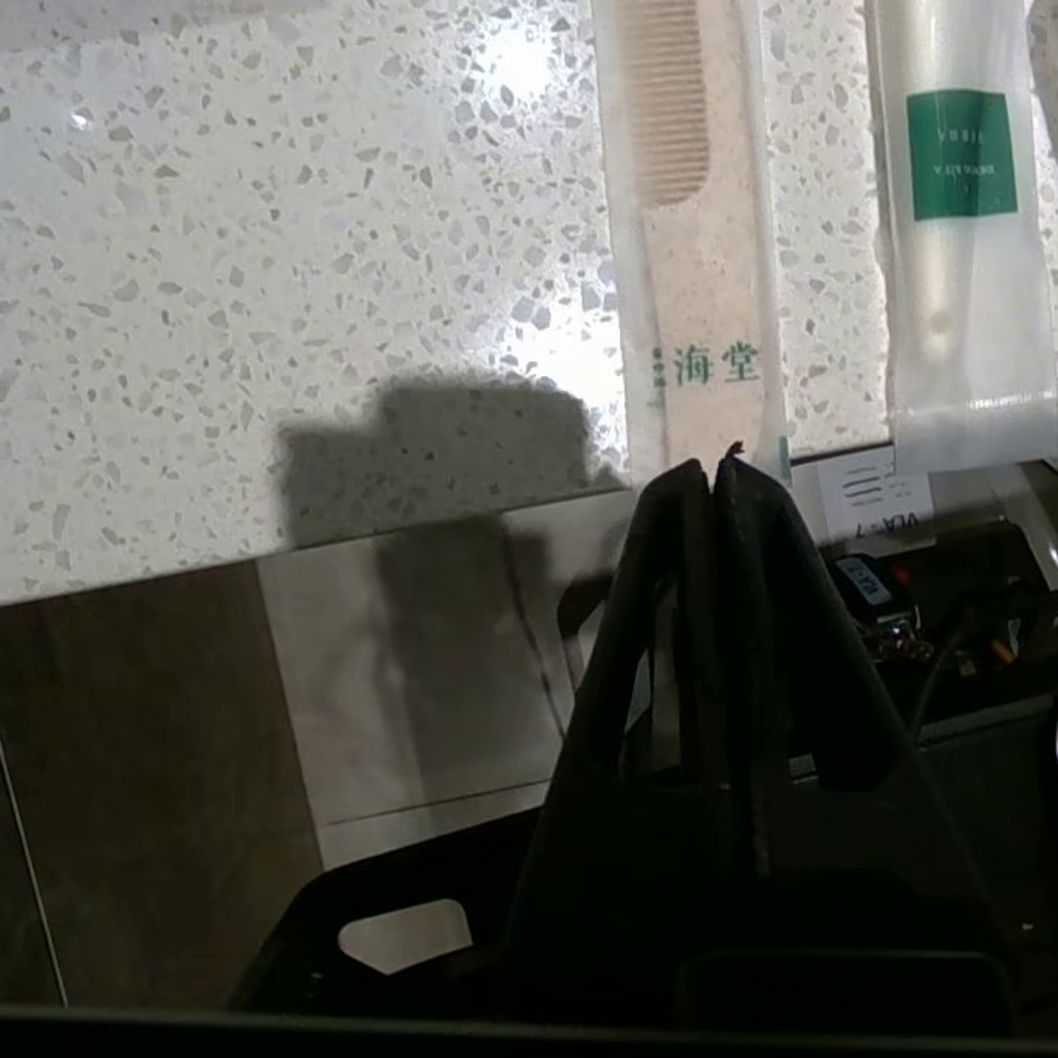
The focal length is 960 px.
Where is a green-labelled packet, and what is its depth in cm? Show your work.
Location: (963, 221)
Opposite edges: (889, 255), (1043, 247)
Apparent size = √((1043 - 889)² + (255 - 247)²) = 154 px
True size ≈ 3.8 cm
Distance from the camera = focal length × true size / apparent size = 960 × 3.8 / 154 = 23.7 cm
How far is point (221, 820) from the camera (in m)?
0.859
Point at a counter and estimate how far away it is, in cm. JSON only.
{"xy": [134, 265], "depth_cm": 21.2}
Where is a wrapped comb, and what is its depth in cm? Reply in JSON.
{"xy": [695, 279], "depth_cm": 22.3}
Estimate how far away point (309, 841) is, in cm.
111.1
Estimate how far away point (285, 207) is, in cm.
21.5
